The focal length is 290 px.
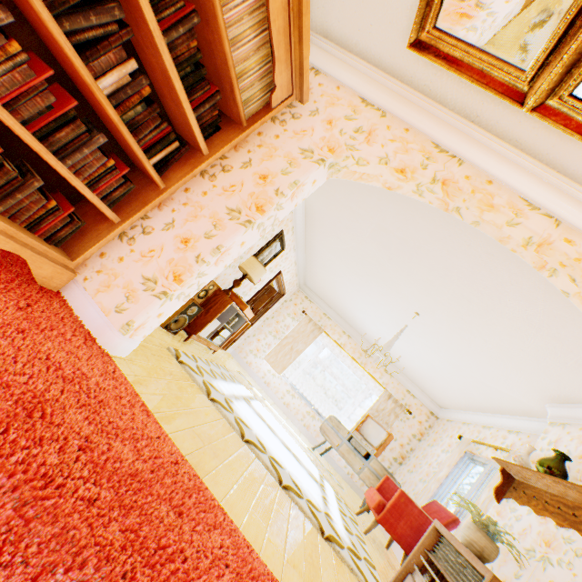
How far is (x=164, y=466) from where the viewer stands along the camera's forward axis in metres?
1.50

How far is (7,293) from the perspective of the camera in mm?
1553

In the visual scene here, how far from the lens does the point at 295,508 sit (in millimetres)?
2721

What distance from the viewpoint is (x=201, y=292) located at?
14.1 feet

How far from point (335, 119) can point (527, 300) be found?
2.80m

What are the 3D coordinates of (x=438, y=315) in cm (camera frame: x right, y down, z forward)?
(241, 39, 474)

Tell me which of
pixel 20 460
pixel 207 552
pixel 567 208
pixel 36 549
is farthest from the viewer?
pixel 567 208

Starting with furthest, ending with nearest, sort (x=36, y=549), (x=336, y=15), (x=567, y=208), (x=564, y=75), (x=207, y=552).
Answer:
(x=336, y=15)
(x=567, y=208)
(x=564, y=75)
(x=207, y=552)
(x=36, y=549)

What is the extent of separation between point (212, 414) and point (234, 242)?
5.77ft

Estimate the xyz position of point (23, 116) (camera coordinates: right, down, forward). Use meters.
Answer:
(-1.29, -0.84, 1.40)

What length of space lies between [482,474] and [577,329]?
3504 mm

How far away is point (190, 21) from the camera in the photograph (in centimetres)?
165

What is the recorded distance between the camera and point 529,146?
216 centimetres

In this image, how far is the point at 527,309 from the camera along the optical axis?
327cm

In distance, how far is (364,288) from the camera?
621cm

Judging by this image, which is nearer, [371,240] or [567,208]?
[567,208]

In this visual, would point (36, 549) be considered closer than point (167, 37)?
Yes

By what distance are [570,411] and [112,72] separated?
229 inches

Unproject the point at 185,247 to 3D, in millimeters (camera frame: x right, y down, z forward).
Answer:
(-803, -328, 2207)

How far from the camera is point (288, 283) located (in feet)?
27.7

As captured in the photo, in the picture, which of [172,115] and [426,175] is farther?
[426,175]

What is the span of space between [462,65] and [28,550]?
3.23 m

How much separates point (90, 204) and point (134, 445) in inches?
68.8
